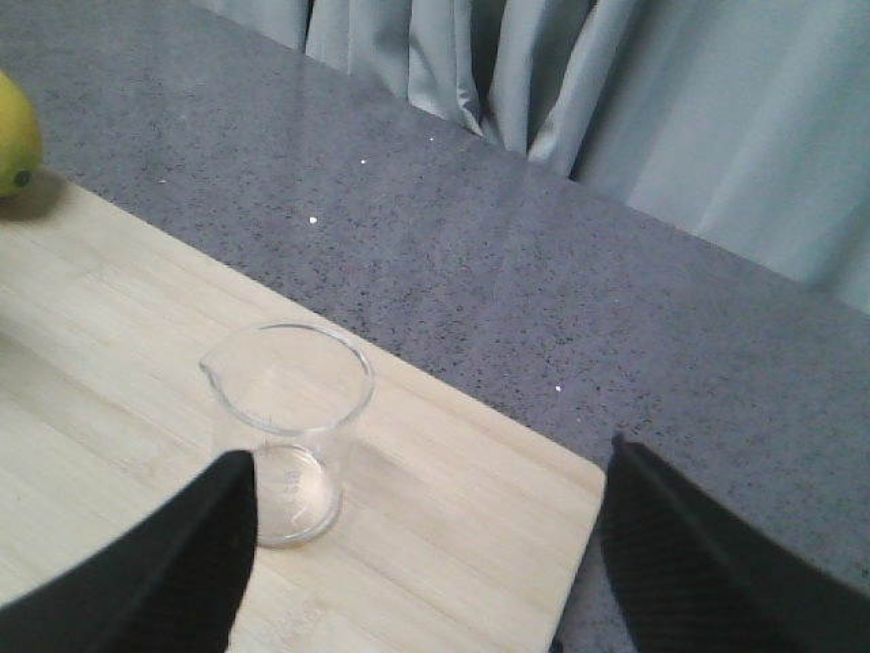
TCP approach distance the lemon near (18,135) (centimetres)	22.4
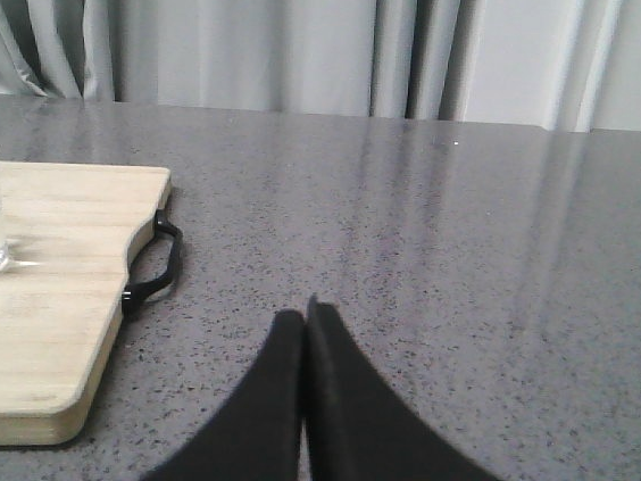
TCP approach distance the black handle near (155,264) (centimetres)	21.3
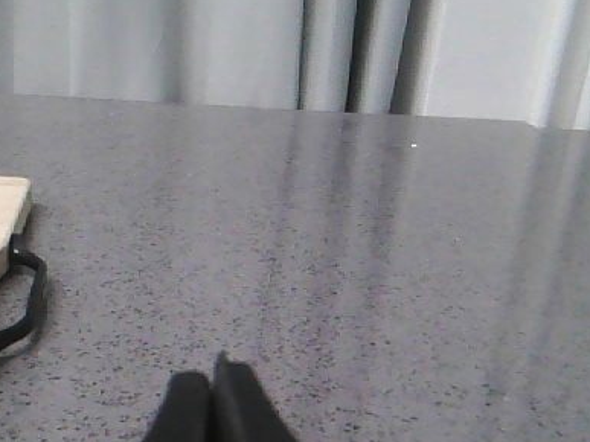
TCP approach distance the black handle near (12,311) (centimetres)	20.9
